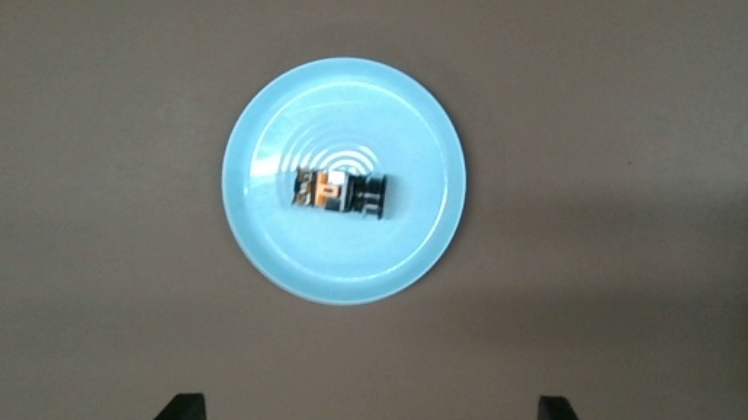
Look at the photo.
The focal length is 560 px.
(1) Estimate the light blue plate at x=344, y=272's real width, not how big it looks in the image. (in inches) Roughly is fine. Number only.
Solution: 7
(2) please estimate depth for the orange switch at x=340, y=195
(in inches) Roughly is fine. Number only.
Solution: 16
(3) Please give distance of the orange switch at x=340, y=195 from the light blue plate at x=344, y=272. (in inches) Roughly is fine. Number only.
Solution: 3
(4) Tell me how far into the scene the light blue plate at x=344, y=272 sits, measured from the camera. (in inches) Roughly is fine. Number only.
Solution: 17
